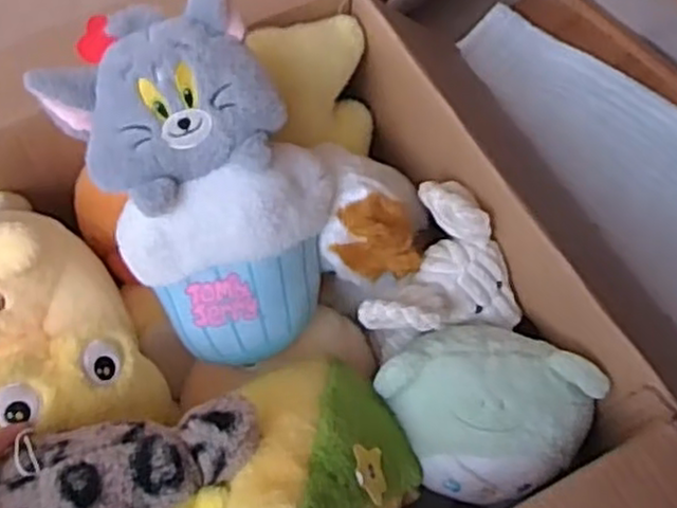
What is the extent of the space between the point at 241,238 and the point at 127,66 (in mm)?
134

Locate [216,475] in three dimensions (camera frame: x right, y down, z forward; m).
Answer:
(-0.075, 0.134, 0.457)

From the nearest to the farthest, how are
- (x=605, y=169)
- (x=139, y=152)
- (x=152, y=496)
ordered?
1. (x=152, y=496)
2. (x=139, y=152)
3. (x=605, y=169)

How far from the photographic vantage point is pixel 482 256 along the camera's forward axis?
0.570 m

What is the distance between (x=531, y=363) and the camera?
52.7 cm

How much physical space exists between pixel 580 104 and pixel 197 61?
485mm

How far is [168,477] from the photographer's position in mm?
435

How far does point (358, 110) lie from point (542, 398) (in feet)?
0.981

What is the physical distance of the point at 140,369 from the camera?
0.509 meters

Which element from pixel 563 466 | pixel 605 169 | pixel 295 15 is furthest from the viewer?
pixel 605 169

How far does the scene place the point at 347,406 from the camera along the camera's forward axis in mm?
519

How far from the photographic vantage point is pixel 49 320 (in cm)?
53.3

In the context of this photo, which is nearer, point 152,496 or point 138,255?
point 152,496

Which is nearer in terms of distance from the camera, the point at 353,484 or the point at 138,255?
the point at 353,484

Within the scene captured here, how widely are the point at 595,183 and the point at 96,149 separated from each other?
508 mm

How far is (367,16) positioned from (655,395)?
0.350 metres

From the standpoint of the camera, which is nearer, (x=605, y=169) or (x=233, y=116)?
(x=233, y=116)

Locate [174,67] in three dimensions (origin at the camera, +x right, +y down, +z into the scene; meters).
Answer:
(-0.107, -0.120, 0.479)

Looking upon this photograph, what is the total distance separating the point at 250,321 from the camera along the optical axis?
52.6 cm

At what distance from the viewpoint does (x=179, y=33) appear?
48.4 centimetres

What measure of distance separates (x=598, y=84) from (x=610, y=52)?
0.247ft

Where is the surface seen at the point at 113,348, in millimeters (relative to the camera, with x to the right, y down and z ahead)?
(-152, 63, 497)

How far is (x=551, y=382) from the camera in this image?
0.524 meters
